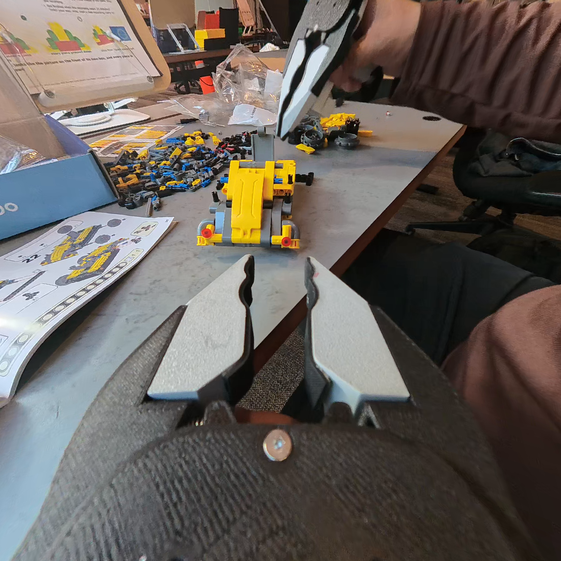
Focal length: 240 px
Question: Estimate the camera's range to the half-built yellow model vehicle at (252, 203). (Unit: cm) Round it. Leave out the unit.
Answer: 19

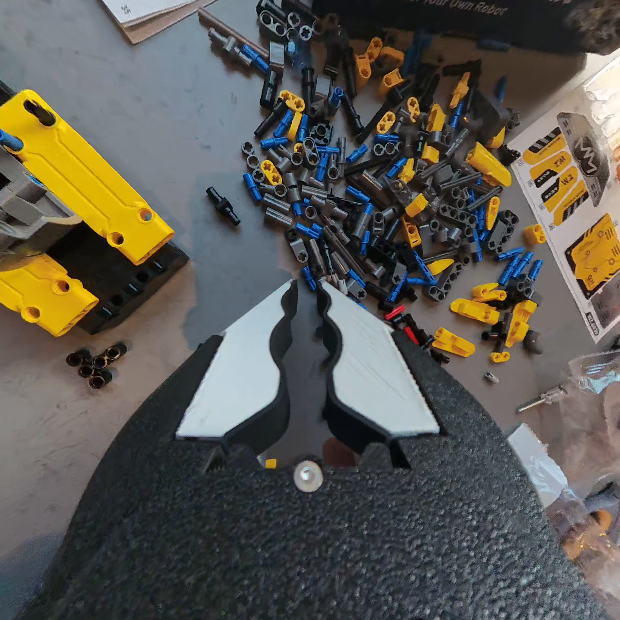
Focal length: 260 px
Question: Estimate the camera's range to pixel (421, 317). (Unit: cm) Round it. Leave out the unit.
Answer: 19

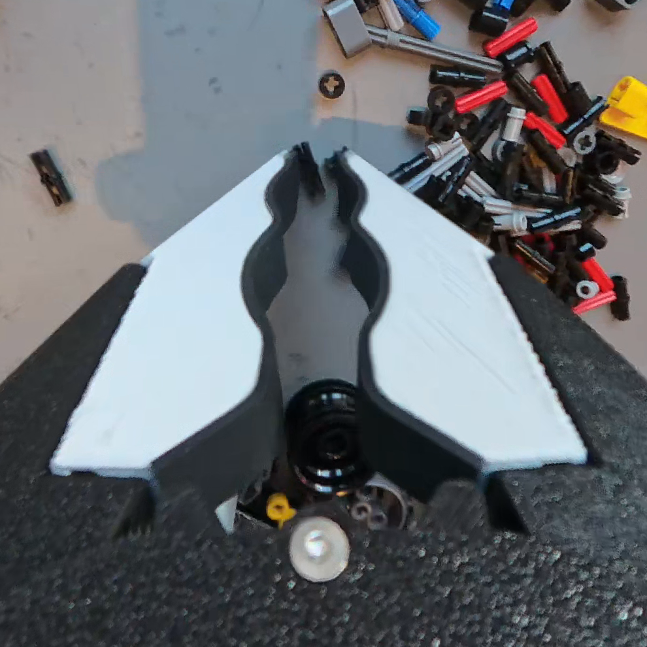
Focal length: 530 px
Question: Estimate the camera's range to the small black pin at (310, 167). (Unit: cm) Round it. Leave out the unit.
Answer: 15

